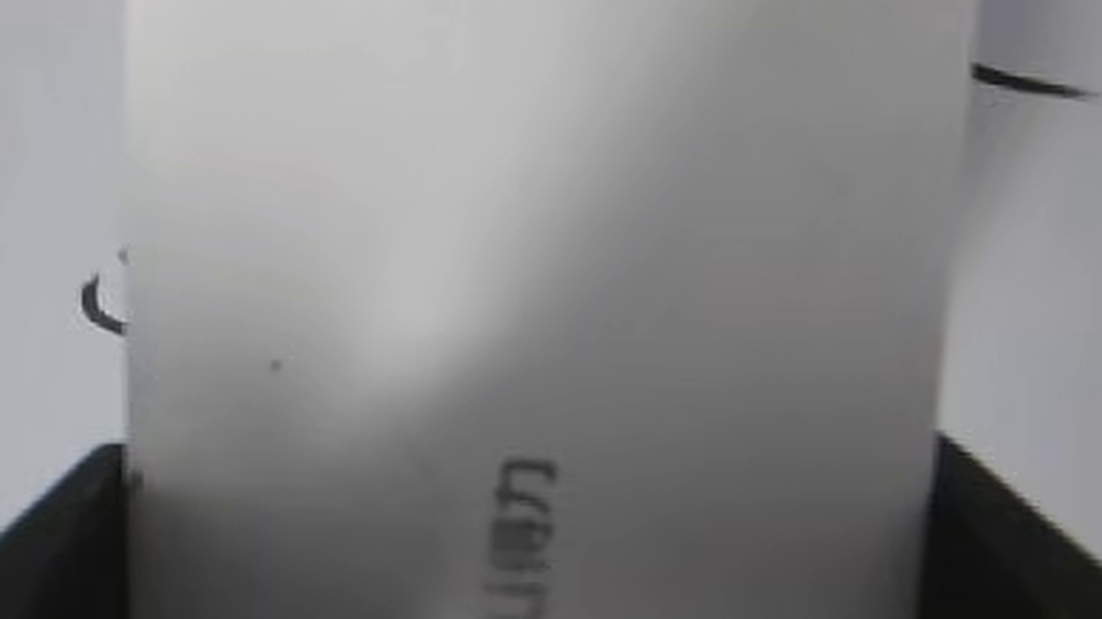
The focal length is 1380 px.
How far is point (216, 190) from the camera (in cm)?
10.1
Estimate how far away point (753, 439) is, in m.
0.10
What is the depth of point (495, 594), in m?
0.10
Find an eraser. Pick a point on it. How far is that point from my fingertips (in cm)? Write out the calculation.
Where the fingertips would meet: at (513, 527), depth ≈ 12.1 cm
Eraser: at (535, 258), depth ≈ 10.1 cm
Ahead = object depth − fingertip depth = 10.1 − 12.1 = -2.0 cm
Right of the fingertips ≈ 0.2 cm
Down from the fingertips ≈ -2.4 cm
Total distance = √(ahead² + right² + down²) = √((-2.0)² + 0.2² + (-2.4)²) = 3.1 cm
